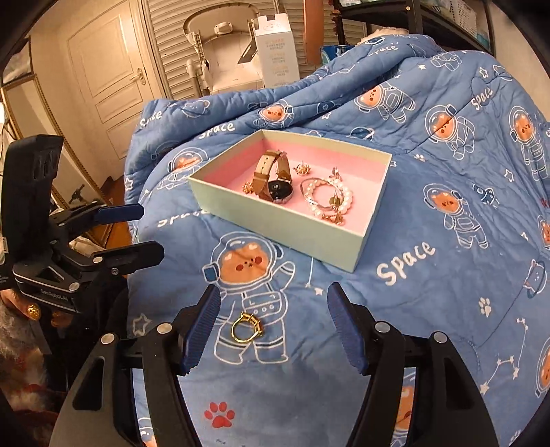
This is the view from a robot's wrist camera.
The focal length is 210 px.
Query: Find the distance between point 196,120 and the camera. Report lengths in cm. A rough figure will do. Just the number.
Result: 36
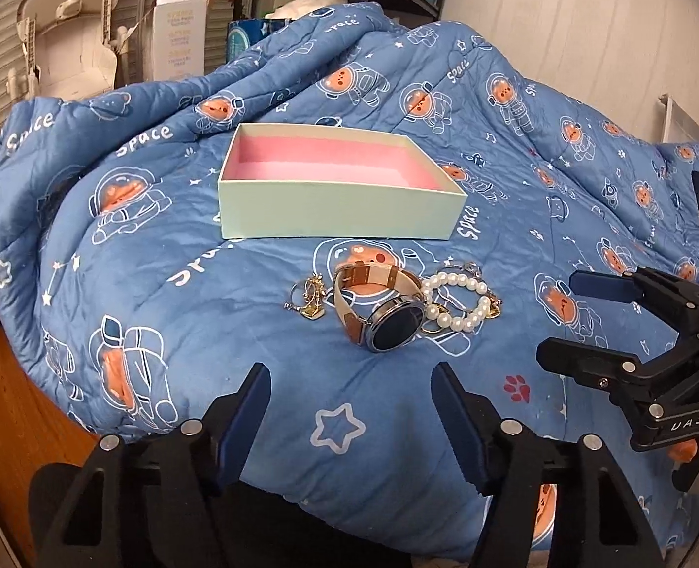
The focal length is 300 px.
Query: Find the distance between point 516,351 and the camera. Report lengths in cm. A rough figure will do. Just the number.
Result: 19
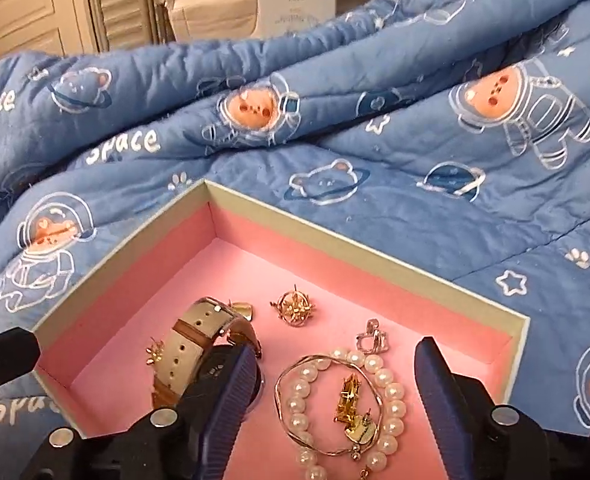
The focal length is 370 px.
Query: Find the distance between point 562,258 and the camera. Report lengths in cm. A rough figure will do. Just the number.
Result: 22
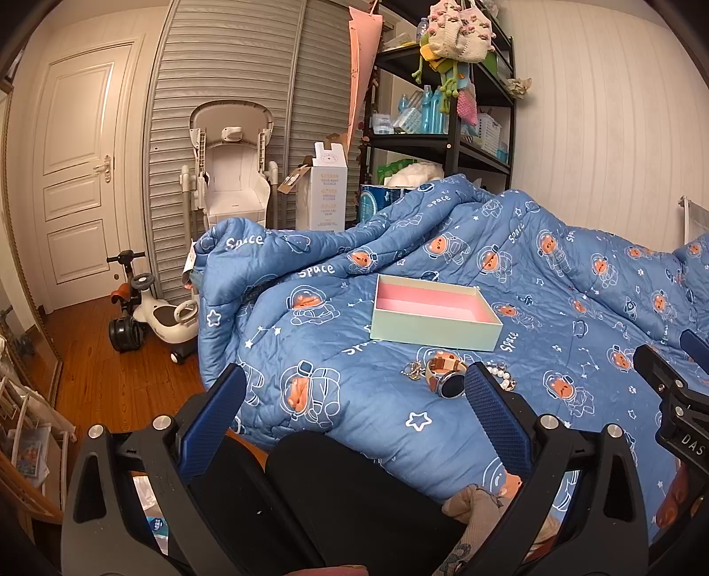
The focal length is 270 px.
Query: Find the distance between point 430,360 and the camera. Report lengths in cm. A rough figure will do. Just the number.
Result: 34
